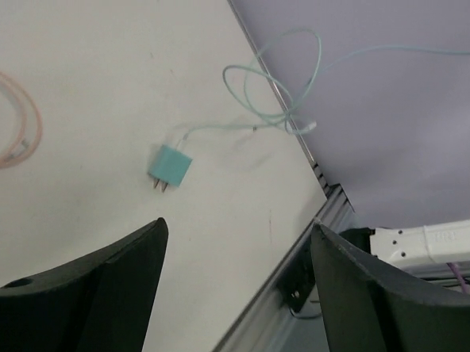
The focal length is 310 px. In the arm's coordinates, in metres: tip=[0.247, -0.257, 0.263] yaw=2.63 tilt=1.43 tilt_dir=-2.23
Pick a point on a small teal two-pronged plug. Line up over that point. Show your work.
Small teal two-pronged plug: pixel (170, 166)
Spot straight below the gripper: (66, 290)
Gap right in the picture ≈ 0.080 m
Gap up in the picture ≈ 0.171 m
Picture right, in the arm's axes = (cos(yaw), sin(yaw)) = (cos(2.63), sin(2.63)) = (-0.872, 0.490)
Picture up, in the arm's axes = (-sin(yaw), cos(yaw)) = (-0.490, -0.872)
Move = gap right × picture right + gap up × picture up = 0.080 × (-0.872, 0.490) + 0.171 × (-0.490, -0.872) = (-0.154, -0.110) m
New position = tip + move = (0.247, -0.257) + (-0.154, -0.110) = (0.093, -0.367) m
Length of the move = √((-0.154)² + (-0.110)²) = 0.189 m
Lined up already (within 0.02 m)? 0.189 ≥ 0.02, so no
